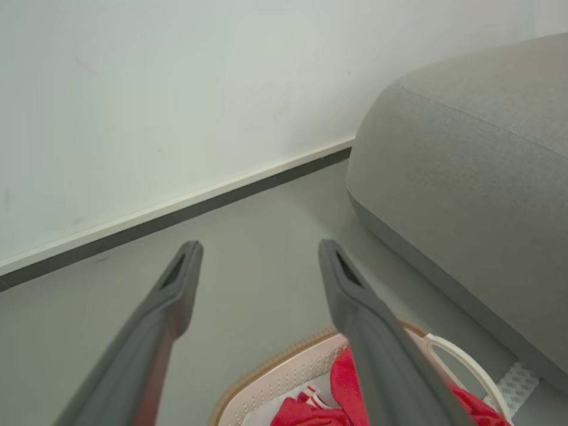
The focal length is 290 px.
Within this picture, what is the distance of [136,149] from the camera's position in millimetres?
537

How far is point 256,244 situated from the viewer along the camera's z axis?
0.657 metres

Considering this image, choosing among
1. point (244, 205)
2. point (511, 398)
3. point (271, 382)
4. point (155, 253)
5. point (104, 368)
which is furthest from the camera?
point (244, 205)

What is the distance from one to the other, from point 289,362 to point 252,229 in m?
0.382

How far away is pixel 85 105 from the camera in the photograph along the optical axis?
446mm

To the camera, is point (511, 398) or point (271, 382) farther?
point (511, 398)

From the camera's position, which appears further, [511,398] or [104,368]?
[511,398]

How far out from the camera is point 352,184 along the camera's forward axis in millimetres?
618

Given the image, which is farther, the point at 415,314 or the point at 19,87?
the point at 415,314

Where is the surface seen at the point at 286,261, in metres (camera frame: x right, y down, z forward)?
(0.004, 0.107, 0.626)

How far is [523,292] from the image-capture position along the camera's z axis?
39.8 centimetres

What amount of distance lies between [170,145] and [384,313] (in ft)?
1.913

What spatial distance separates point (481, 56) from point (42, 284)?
3.046ft

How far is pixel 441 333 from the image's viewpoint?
0.526 meters

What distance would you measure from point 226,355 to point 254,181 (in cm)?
42.3

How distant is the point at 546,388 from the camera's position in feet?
1.526

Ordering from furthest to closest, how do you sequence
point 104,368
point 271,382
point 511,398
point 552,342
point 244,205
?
point 244,205 > point 511,398 > point 552,342 > point 271,382 > point 104,368

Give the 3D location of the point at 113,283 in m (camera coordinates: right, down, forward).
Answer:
(-0.356, 0.148, 0.560)

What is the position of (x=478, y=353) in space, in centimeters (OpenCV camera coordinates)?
(33.0, 23.9, 50.2)

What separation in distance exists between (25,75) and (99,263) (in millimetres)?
382

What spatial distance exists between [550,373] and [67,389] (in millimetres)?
736

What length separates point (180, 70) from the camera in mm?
504

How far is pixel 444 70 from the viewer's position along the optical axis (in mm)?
487
